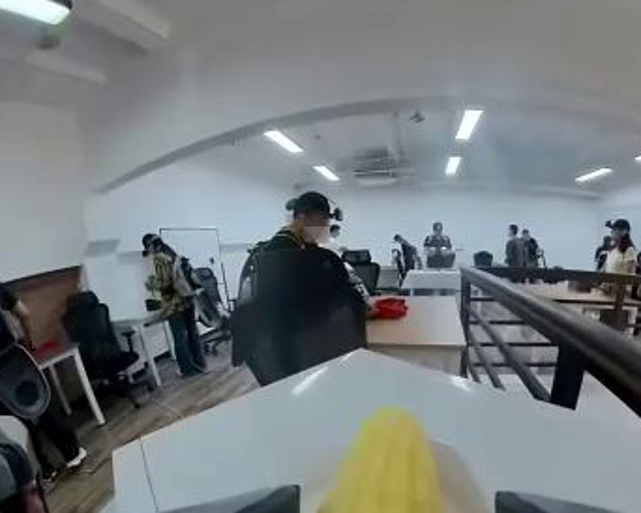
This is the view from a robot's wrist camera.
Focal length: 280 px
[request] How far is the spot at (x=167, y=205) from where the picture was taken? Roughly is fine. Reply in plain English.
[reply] The depth of the spot at (x=167, y=205) is 3.90 metres.
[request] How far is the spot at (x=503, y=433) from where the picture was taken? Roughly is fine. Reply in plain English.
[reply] The depth of the spot at (x=503, y=433) is 0.15 metres.
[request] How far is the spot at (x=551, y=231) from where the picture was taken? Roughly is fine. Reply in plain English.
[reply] The depth of the spot at (x=551, y=231) is 4.70 metres.
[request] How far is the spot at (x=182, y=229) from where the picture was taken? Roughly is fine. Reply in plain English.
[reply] The depth of the spot at (x=182, y=229) is 4.05 metres.
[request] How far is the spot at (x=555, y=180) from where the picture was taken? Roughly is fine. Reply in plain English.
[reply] The depth of the spot at (x=555, y=180) is 4.60 metres.
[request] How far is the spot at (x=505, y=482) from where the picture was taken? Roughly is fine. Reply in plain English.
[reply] The depth of the spot at (x=505, y=482) is 0.10 metres.
